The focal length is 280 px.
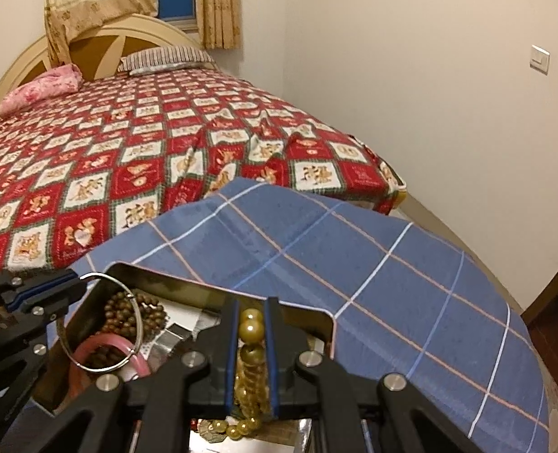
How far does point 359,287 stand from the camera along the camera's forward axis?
0.913 feet

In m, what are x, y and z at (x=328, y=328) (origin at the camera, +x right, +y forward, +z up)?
(0.040, 0.206, -0.079)

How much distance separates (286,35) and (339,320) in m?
2.400

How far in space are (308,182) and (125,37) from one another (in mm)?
1992

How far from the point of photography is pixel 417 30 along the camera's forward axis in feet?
3.228

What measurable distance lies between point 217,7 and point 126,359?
2268 millimetres

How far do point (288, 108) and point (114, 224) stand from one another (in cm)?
67.3

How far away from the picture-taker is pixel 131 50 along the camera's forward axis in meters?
1.511

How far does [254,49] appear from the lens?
6.550 ft

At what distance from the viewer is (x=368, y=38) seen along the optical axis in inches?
49.95

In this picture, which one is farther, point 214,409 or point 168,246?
point 168,246

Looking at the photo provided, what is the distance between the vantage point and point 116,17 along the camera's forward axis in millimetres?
1296

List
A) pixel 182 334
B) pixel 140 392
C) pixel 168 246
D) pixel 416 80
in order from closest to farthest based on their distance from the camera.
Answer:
pixel 140 392, pixel 182 334, pixel 168 246, pixel 416 80

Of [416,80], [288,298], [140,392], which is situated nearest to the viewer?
[140,392]

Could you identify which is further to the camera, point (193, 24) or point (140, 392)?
point (193, 24)

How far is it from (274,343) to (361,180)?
43.9 cm

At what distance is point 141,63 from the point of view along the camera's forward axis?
1382mm

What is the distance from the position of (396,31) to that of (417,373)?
60.63 inches

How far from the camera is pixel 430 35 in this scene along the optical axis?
93.7 centimetres

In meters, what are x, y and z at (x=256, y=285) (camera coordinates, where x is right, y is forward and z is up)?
(-0.022, 0.273, -0.060)

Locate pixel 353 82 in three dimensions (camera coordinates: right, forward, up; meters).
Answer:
(0.484, 1.523, 0.891)

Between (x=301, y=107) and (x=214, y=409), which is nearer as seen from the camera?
(x=214, y=409)

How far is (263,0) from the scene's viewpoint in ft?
5.635
